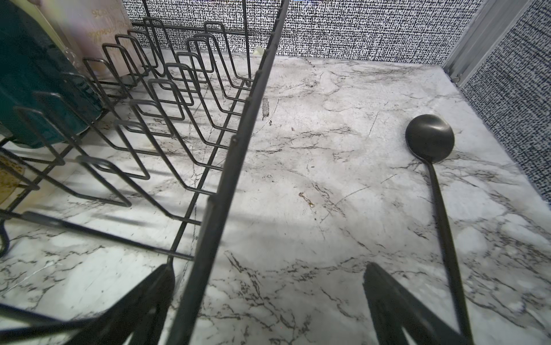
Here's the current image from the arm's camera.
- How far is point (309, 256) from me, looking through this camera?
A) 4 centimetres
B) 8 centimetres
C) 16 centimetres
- C)
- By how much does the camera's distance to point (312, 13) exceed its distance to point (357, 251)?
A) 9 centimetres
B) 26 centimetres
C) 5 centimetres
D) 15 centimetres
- D)
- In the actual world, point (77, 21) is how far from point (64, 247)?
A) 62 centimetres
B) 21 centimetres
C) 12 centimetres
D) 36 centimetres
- B)
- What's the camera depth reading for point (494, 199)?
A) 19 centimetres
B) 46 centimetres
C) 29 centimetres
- A)
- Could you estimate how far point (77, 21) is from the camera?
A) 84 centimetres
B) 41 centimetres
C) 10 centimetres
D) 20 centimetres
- D)
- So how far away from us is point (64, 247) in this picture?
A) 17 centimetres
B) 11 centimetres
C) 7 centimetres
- A)
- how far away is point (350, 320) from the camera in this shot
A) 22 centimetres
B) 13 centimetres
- B)
